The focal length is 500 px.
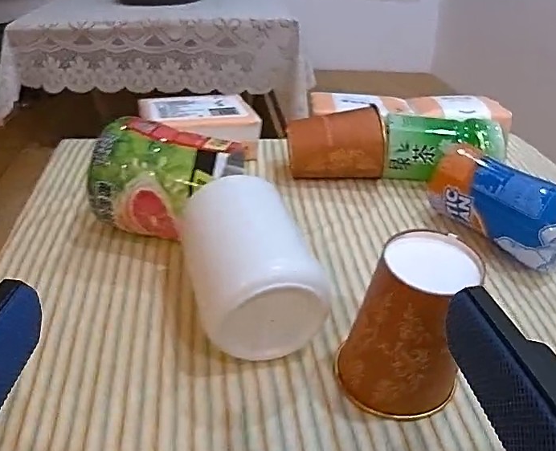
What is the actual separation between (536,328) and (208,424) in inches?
8.98

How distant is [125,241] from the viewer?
0.368m

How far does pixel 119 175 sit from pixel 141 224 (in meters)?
0.039

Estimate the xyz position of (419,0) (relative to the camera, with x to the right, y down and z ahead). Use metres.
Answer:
(0.580, -0.875, 1.766)

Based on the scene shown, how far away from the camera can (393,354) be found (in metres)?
0.238

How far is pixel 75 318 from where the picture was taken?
0.295 meters

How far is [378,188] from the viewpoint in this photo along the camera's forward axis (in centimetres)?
46.5

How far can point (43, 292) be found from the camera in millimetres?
309

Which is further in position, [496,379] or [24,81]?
[24,81]

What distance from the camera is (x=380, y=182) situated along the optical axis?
479 mm

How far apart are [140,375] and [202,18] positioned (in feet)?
3.172

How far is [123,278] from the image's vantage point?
333 millimetres

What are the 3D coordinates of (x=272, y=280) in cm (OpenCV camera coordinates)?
(-0.2, 2.8, 24.7)

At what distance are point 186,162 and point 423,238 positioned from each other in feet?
0.545

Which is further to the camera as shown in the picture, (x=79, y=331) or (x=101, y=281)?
(x=101, y=281)

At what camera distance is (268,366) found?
0.926 feet

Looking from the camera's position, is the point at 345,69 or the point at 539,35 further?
the point at 345,69
